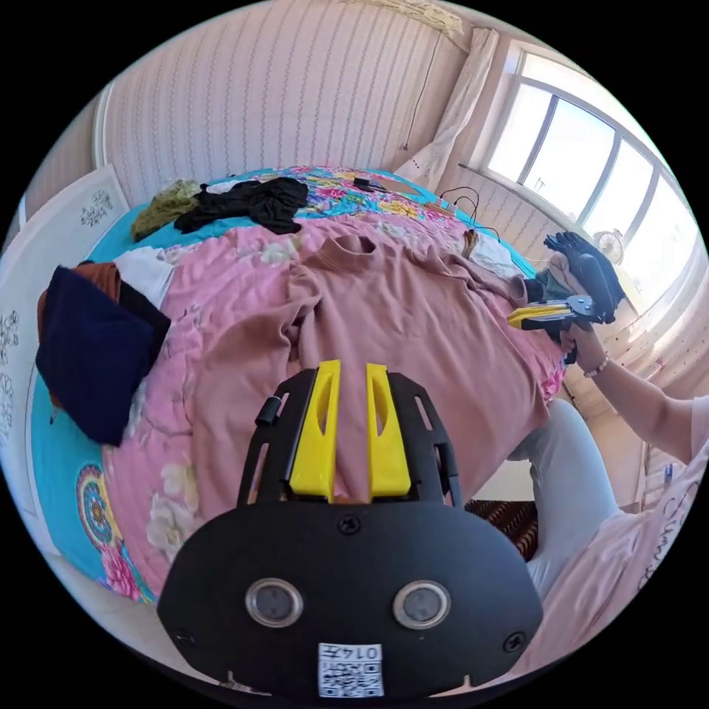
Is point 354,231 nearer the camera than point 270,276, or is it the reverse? Point 270,276.
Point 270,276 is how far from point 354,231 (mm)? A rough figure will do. 339 millimeters.
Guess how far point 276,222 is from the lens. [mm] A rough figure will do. 584 millimeters.
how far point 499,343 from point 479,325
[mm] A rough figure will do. 72 millimeters.
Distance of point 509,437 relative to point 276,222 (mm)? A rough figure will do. 906 millimeters.
